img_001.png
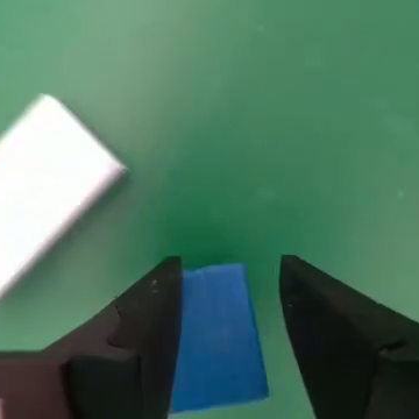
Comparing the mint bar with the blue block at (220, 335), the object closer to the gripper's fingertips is the blue block.
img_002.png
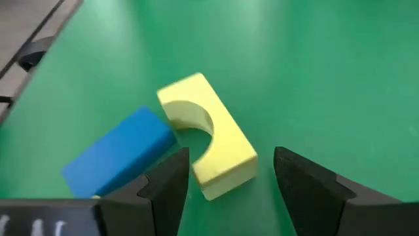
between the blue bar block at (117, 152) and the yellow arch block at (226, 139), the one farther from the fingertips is the blue bar block.
